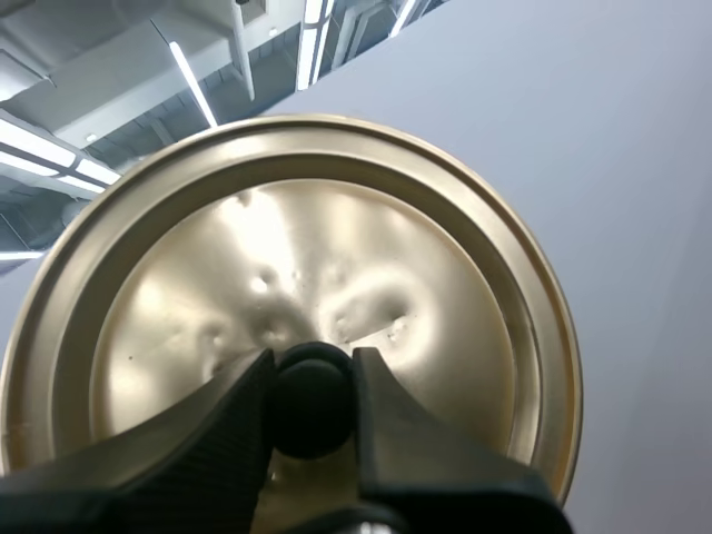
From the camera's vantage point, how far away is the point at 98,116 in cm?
213.1

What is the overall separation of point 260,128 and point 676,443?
1.934 ft

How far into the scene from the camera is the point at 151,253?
14.9 centimetres

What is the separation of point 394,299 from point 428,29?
36.0cm

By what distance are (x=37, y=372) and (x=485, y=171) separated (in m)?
0.396

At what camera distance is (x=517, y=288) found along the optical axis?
0.150 metres

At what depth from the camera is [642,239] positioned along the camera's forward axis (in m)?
0.475

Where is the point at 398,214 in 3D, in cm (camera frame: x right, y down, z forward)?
(1.3, -1.9, 15.8)

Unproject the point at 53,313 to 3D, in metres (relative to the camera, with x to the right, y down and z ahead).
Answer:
(-0.098, 0.015, 0.135)

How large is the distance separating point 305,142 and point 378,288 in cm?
5.7

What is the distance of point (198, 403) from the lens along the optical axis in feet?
0.296

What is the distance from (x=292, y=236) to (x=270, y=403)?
5.9 centimetres

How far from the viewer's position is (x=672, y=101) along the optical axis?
474mm

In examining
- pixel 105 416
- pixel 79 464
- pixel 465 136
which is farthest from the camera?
pixel 465 136

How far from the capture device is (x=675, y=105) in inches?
18.71

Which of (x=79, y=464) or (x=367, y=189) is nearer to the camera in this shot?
(x=79, y=464)

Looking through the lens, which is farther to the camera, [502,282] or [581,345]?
[581,345]

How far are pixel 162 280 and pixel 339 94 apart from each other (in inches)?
12.04

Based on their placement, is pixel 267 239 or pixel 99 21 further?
pixel 99 21

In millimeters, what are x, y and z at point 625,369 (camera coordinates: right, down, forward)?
(293, 117, 480)

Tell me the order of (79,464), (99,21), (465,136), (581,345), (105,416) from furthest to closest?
(99,21)
(581,345)
(465,136)
(105,416)
(79,464)

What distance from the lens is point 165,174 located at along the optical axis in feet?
0.479

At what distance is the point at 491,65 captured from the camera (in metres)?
0.431
